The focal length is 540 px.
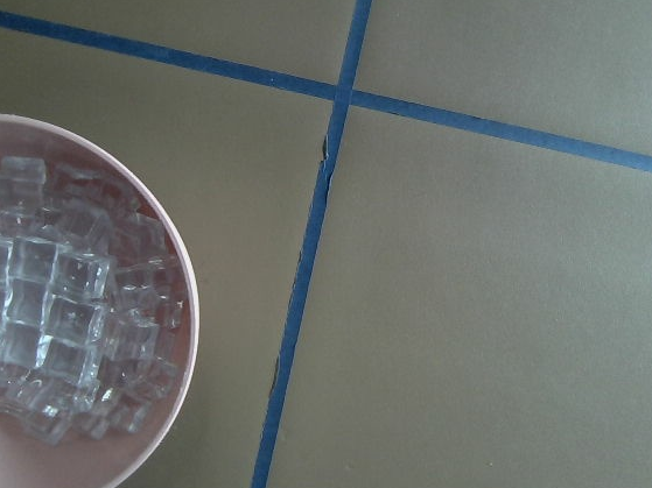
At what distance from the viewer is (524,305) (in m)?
0.363

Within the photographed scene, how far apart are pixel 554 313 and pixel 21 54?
39.2cm

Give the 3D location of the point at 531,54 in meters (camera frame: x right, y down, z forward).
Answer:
(0.136, -0.126, 0.357)

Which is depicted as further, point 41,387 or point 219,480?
point 219,480

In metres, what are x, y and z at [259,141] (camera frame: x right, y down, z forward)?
(-0.044, -0.068, 0.357)

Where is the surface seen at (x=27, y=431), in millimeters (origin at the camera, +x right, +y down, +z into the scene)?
(-177, 112, 321)

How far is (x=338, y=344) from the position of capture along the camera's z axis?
1.189ft

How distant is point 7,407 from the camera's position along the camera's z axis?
32.0 cm

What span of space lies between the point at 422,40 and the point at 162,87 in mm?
173

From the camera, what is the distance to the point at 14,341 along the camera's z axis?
0.995 ft

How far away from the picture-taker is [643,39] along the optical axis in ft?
1.173

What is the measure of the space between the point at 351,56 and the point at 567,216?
0.589ft

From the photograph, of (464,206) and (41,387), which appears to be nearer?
(41,387)

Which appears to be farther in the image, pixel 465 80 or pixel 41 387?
pixel 465 80

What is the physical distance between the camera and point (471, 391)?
1.198 ft

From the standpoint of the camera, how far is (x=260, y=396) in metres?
0.363

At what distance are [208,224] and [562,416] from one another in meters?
0.275

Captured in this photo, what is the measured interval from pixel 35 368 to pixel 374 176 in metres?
0.234

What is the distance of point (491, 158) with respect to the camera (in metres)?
0.359

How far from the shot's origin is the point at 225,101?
356 mm

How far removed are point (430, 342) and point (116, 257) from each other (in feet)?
0.678
